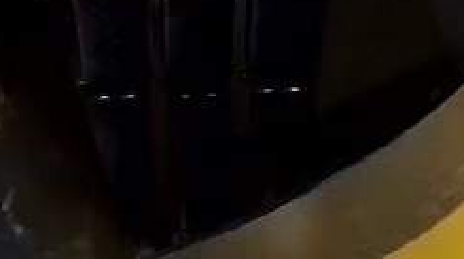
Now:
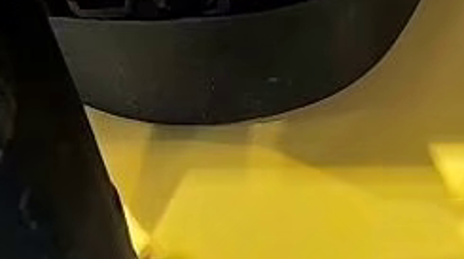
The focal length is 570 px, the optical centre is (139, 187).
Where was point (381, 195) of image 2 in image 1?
out of view
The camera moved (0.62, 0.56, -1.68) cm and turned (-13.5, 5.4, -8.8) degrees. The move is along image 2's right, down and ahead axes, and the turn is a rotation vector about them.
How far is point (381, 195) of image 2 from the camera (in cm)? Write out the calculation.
In image 1: out of view, so can't triangulate
Depth ≈ 14.3 cm
